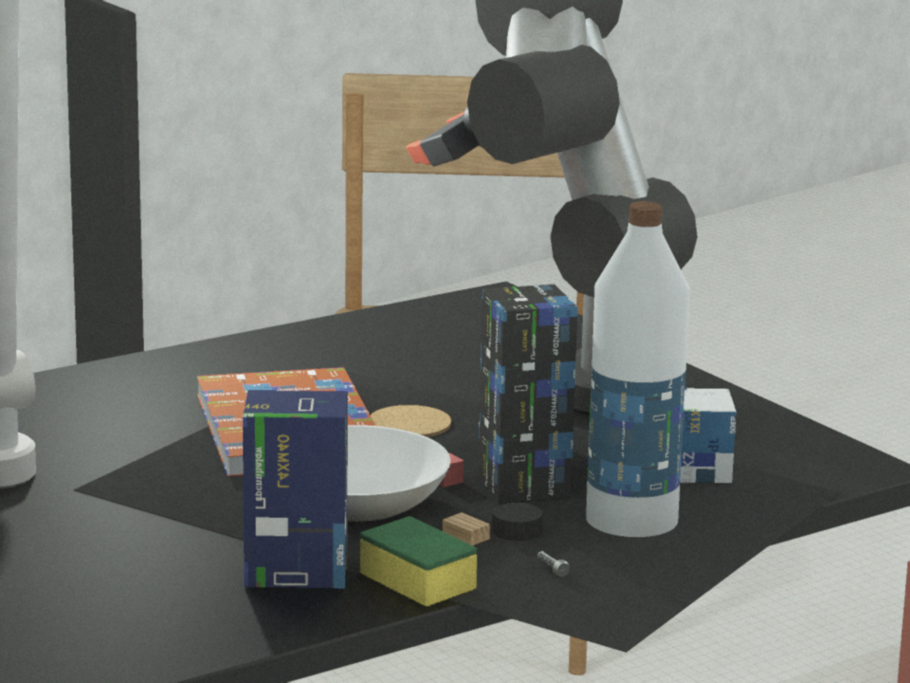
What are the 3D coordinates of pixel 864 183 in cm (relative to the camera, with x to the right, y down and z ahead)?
(108.6, -41.9, 662.6)

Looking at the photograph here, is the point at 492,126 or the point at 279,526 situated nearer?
the point at 279,526

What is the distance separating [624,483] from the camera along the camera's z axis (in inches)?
91.89

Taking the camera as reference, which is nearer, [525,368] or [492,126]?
[525,368]

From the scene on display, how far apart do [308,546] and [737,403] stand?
0.659 meters

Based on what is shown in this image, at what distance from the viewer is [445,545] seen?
7.288ft

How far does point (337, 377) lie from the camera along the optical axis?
8.816 ft

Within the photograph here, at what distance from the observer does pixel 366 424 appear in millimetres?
2555

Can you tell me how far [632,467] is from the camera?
7.635 feet

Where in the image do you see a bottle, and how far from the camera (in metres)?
(638, 383), 2.300 metres

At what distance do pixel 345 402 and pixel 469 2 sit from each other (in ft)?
11.285

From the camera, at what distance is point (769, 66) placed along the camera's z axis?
20.764ft

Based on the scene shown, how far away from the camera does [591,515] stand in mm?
2370

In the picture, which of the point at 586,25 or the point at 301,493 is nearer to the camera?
the point at 301,493

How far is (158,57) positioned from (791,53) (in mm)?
2012

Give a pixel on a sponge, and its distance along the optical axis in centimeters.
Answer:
(418, 561), 219.0 centimeters

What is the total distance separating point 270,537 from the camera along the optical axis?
221.2 cm

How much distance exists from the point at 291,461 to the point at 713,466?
491mm

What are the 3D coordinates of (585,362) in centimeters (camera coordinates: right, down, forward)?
(14.0, 2.3, 268.1)
